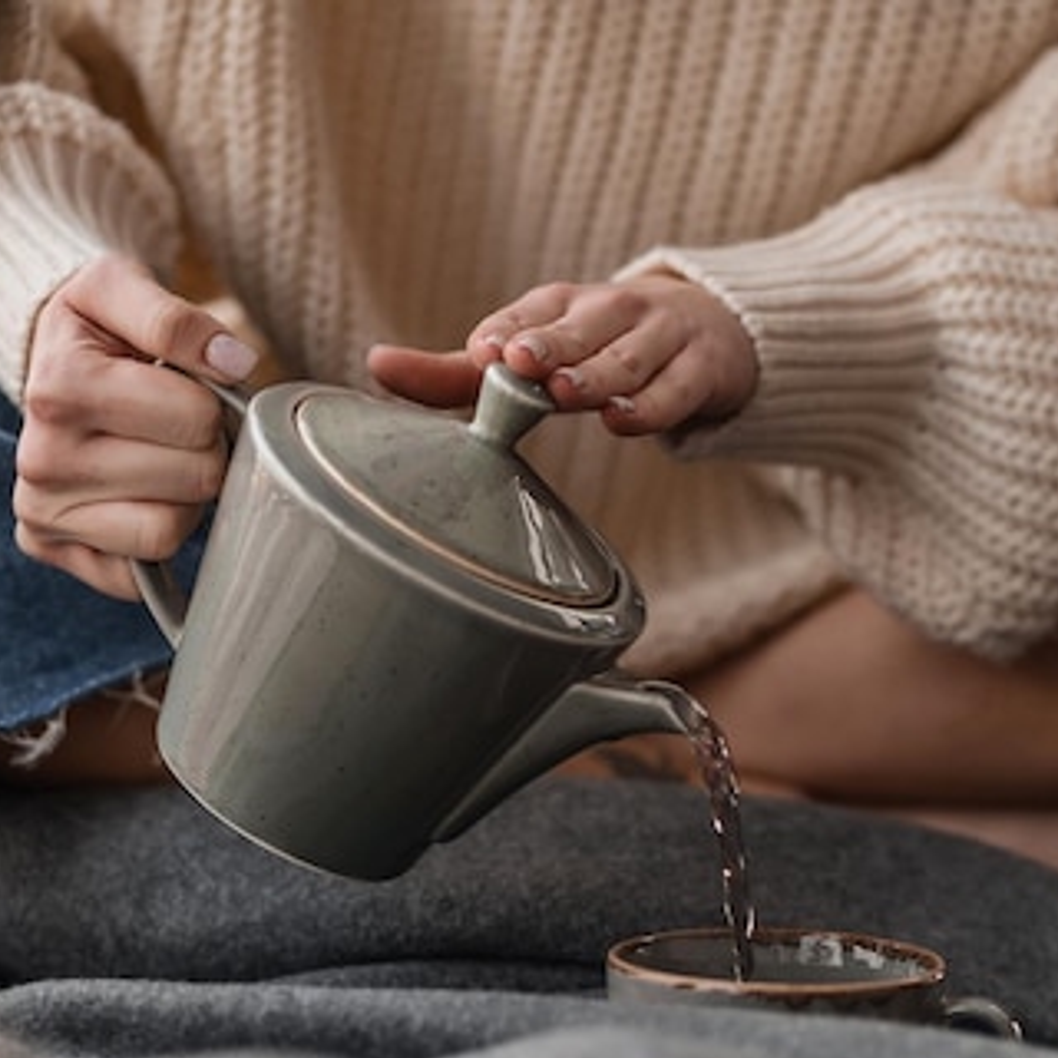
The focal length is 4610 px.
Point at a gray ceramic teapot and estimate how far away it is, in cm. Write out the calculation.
Pixel: (388, 629)
Opposite edges: (223, 814), (547, 398)
Size in the image = √((547 − 223)² + (814 − 398)²) = 527 px
Actual size ≈ 14.3 cm
Depth = focal length × actual size / size in the image = 4610 × 14.3 / 527 = 125.1 cm
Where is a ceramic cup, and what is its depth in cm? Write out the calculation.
Pixel: (801, 976)
Opposite edges: (610, 957), (1016, 1019)
Size in the image = √((1016 − 610)² + (1019 − 957)²) = 411 px
Actual size ≈ 11.4 cm
Depth = focal length × actual size / size in the image = 4610 × 11.4 / 411 = 127.9 cm
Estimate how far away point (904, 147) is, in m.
1.677
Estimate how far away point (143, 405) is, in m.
1.339
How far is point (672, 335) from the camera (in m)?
1.391
